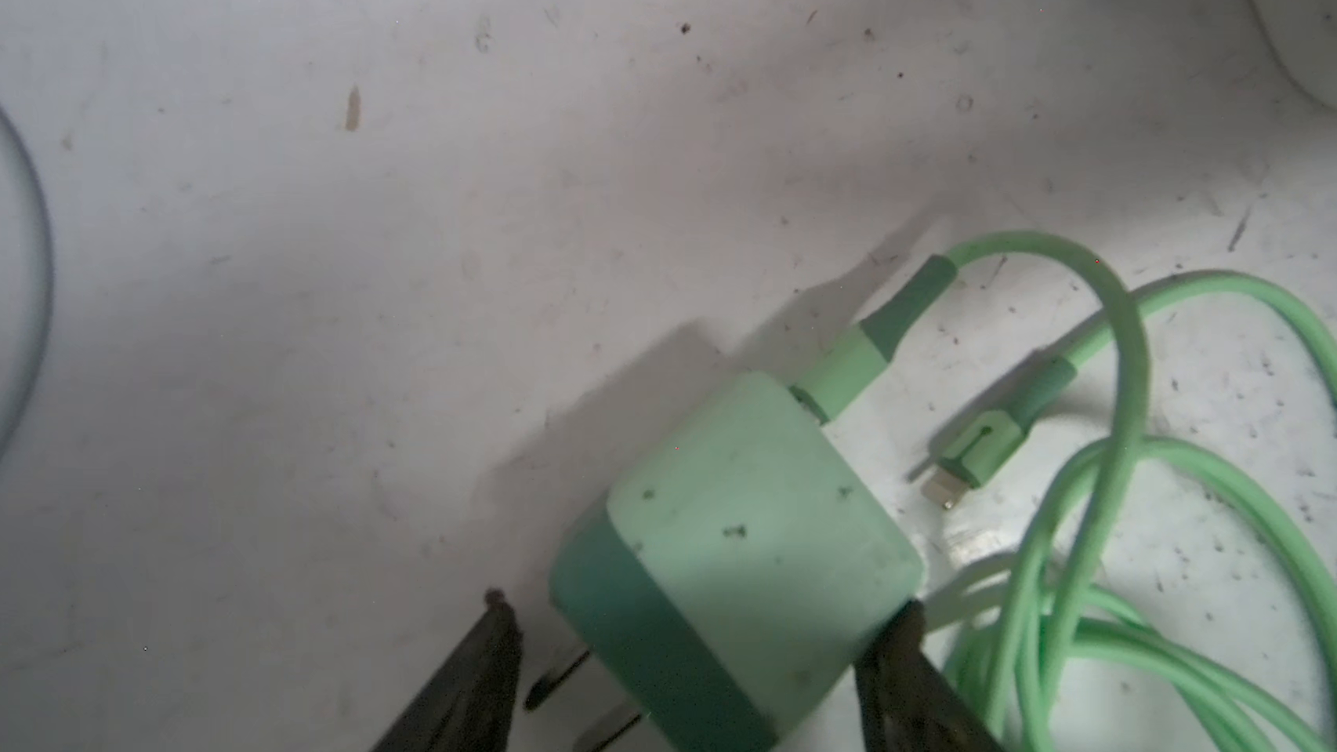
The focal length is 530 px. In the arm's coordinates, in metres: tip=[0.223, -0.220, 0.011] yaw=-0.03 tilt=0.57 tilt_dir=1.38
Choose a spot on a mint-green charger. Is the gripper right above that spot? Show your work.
Mint-green charger: at (738, 572)
Where the gripper would land: (677, 629)
Gap right in the image ≈ 0.007 m
Gap up in the image ≈ 0.016 m
Image right, in the arm's axes = (cos(yaw), sin(yaw)) = (cos(-0.03), sin(-0.03)) = (1.000, -0.030)
Image up, in the arm's axes = (-sin(yaw), cos(yaw)) = (0.030, 1.000)
Move = gap right × image right + gap up × image up = 0.007 × (1.000, -0.030) + 0.016 × (0.030, 1.000) = (0.007, 0.016) m
Target = tip + move = (0.223, -0.220) + (0.007, 0.016) = (0.230, -0.204) m
Length of the move = √(0.007² + 0.016²) = 0.017 m
Lined up (within 0.02 m)? 0.017 < 0.02, so yes
